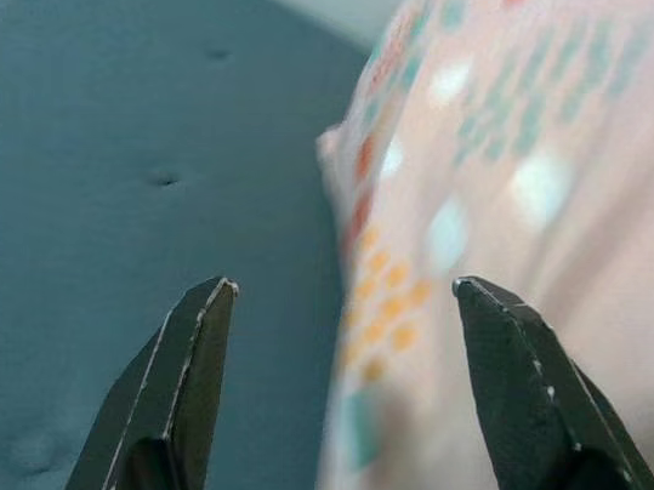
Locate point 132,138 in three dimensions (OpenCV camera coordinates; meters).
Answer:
(-0.158, -0.086, 0.393)

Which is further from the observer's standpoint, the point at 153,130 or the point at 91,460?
the point at 153,130

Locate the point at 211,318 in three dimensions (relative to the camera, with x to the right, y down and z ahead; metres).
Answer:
(-0.022, 0.014, 0.093)

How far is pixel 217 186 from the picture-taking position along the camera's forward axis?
1.319 feet

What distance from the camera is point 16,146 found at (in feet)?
1.09

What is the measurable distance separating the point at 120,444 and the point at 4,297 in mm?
247

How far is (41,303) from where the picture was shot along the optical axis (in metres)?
0.27

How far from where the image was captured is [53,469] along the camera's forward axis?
0.23 meters

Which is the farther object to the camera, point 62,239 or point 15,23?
point 15,23

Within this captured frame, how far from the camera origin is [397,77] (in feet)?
1.06

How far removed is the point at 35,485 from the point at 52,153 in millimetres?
221

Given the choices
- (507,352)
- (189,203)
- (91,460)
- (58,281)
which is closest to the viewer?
(91,460)

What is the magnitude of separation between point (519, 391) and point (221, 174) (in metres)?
0.36

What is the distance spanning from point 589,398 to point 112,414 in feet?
0.23

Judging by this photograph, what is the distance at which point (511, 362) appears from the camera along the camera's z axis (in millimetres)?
88

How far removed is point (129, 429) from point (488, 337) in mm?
67

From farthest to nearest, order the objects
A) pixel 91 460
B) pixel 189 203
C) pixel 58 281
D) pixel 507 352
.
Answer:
pixel 189 203
pixel 58 281
pixel 507 352
pixel 91 460

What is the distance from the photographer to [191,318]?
8.8 centimetres

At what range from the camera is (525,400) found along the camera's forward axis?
0.08 m

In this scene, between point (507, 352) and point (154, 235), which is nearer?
point (507, 352)

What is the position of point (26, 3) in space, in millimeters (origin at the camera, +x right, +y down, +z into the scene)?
(-280, -225, 442)

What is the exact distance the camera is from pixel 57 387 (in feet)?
0.82
